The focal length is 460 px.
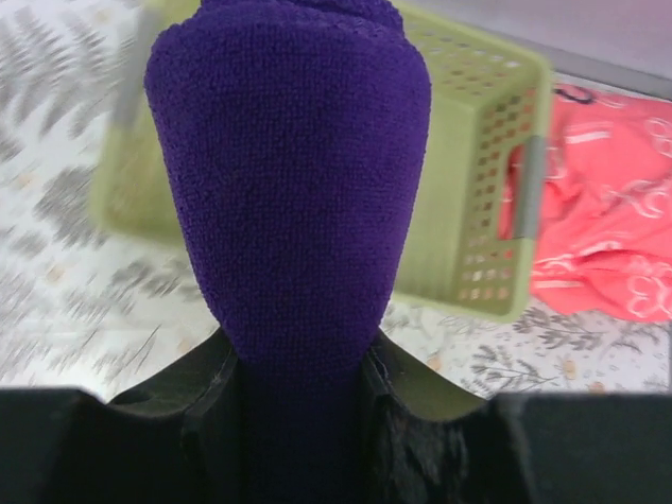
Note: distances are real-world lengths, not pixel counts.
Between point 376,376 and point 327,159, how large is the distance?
0.147ft

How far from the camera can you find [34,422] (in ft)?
0.103

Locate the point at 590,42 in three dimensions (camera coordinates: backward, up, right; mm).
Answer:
(-491, 215, 261)

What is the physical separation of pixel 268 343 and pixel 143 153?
0.846 feet

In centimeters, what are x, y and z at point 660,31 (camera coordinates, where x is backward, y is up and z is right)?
(-47.1, 21.6, 31.6)

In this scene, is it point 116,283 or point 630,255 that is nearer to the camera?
point 116,283

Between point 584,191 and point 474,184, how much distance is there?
0.282 ft

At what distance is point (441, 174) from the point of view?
0.418 metres

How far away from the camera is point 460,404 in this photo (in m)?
0.072

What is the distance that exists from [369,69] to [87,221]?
0.300m

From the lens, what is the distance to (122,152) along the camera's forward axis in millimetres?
271

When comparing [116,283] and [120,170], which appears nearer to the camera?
[120,170]

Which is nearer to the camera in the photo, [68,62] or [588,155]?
[68,62]

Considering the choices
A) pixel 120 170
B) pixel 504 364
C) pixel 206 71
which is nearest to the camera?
pixel 206 71

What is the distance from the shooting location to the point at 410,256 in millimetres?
399

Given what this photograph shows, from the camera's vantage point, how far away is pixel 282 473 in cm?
10.2

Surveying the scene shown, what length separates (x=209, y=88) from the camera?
0.093m

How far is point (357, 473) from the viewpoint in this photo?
99 millimetres

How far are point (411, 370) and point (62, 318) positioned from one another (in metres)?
0.310

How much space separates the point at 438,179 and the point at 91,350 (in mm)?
315

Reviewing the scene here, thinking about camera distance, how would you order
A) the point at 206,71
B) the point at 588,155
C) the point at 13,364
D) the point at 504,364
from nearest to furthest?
1. the point at 206,71
2. the point at 13,364
3. the point at 588,155
4. the point at 504,364

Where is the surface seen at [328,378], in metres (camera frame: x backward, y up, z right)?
(-0.102, -0.028, -0.002)

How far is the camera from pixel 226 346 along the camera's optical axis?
0.334ft
